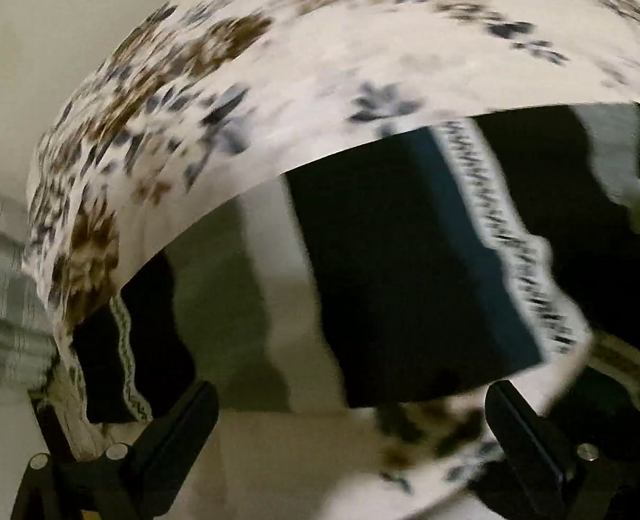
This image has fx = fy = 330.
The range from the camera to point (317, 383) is 6.0 in.
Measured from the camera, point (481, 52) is 7.9 in away.
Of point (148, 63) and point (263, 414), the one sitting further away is point (148, 63).
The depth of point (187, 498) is 6.7 in.
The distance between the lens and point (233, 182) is 8.2 in.
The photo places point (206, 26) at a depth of 13.7 in.
